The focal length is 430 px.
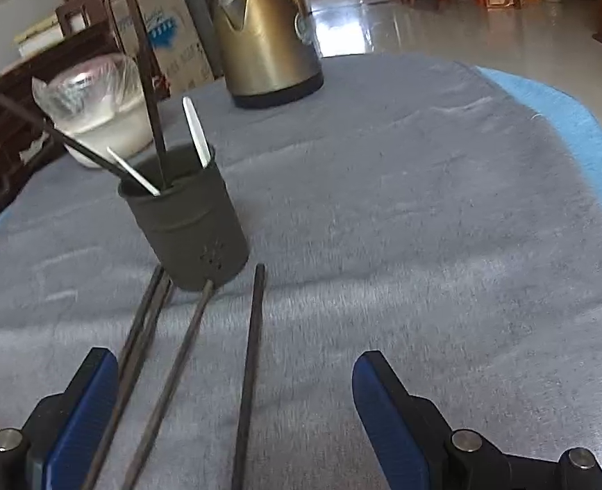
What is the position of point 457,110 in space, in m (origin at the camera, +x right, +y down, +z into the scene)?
(0.199, -0.163, 0.487)

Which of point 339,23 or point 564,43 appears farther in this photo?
point 339,23

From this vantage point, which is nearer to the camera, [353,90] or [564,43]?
[353,90]

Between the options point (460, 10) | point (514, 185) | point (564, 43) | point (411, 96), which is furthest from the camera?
point (460, 10)

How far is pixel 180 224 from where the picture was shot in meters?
0.30

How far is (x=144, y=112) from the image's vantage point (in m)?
0.59

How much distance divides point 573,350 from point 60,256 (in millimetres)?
495

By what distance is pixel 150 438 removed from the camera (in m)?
0.24

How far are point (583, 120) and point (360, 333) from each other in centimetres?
36.0

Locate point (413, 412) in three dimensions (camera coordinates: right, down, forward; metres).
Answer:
(0.026, 0.037, 0.089)

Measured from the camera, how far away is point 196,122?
0.31m

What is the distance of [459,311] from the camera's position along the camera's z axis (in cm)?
27.3

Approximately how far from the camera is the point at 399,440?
0.281 feet

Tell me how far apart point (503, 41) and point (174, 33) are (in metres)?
2.11

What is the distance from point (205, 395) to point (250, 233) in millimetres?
167

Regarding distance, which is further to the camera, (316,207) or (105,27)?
(105,27)

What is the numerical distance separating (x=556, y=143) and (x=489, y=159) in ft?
0.25

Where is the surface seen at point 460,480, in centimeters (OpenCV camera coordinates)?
(3.3, 4.6, 7.1)

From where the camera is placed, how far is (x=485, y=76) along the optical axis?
551mm

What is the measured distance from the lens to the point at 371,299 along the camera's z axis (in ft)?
0.98

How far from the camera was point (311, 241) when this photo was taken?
1.186 ft

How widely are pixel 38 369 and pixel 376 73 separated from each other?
2.001ft

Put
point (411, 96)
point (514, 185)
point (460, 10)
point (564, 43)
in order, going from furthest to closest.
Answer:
1. point (460, 10)
2. point (564, 43)
3. point (411, 96)
4. point (514, 185)
